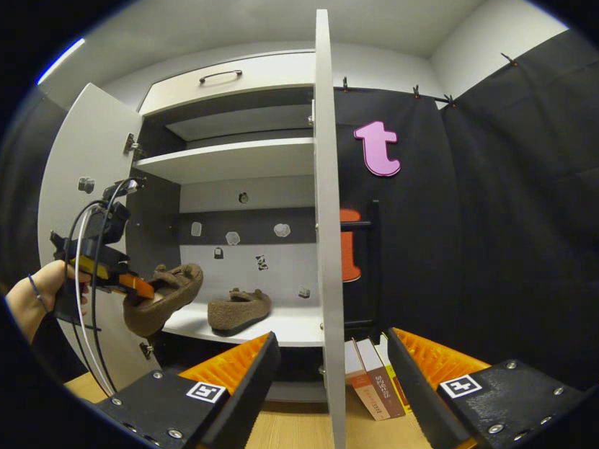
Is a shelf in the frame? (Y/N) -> Y
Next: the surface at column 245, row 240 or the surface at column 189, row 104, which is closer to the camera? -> surface at column 189, row 104
